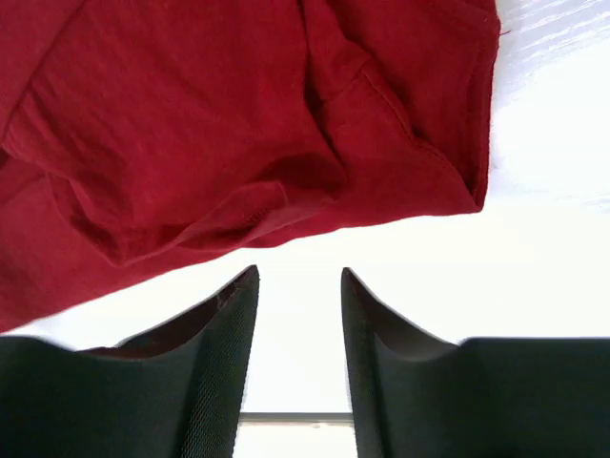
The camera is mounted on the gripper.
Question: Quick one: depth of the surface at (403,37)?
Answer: approximately 14.4 centimeters

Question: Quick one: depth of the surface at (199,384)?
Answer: approximately 7.2 centimeters

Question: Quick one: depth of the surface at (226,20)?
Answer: approximately 15.3 centimeters

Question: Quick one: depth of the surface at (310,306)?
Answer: approximately 26.1 centimeters

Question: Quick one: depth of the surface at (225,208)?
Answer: approximately 20.9 centimeters

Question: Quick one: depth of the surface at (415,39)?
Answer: approximately 14.3 centimeters

